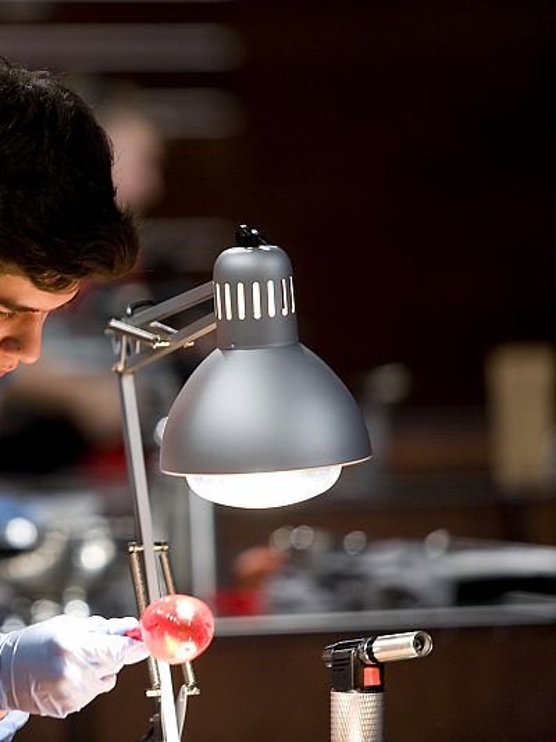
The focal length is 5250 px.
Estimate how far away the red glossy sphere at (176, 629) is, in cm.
420.8
